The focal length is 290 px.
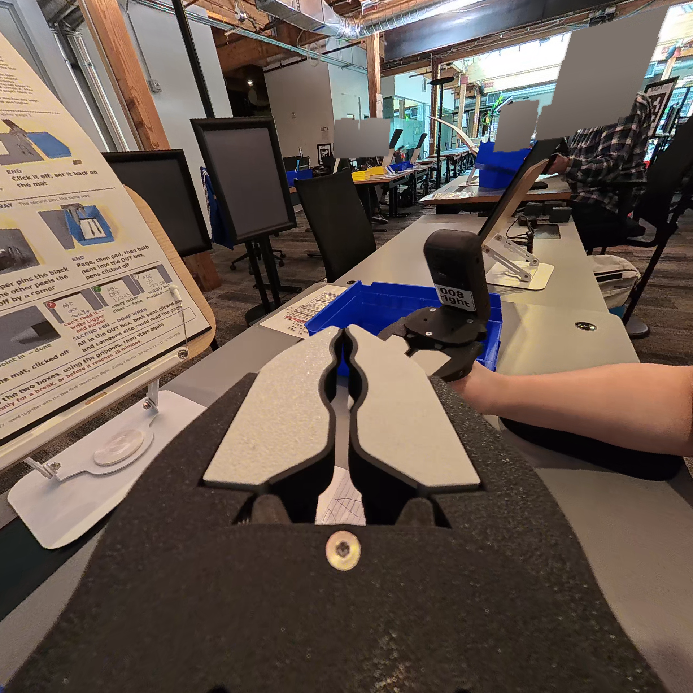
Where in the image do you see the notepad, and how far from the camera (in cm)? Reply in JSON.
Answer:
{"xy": [339, 498], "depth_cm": 33.6}

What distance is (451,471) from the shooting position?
0.067m

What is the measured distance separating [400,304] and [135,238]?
17.89 inches

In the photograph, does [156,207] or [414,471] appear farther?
[156,207]

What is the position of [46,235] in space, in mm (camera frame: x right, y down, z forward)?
(-308, -114, 298)

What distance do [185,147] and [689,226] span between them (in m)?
6.468

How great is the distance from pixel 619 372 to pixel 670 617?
21.2 centimetres

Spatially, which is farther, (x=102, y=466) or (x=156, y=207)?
(x=156, y=207)

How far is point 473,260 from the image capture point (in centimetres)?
23.2

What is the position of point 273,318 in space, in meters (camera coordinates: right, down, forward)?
(-0.188, -0.071, 0.747)

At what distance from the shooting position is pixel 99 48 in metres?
2.026

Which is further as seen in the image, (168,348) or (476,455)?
(168,348)

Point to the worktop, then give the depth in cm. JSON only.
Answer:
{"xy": [562, 337], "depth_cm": 56.3}

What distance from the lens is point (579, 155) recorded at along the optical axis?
159.9 centimetres

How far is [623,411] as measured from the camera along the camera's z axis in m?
0.308

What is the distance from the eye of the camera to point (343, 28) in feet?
14.759

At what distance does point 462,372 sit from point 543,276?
832 mm

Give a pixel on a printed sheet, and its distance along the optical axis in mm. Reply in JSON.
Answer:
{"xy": [307, 307], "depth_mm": 782}

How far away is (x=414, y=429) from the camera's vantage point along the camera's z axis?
0.253 feet

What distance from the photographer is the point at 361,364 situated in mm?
101
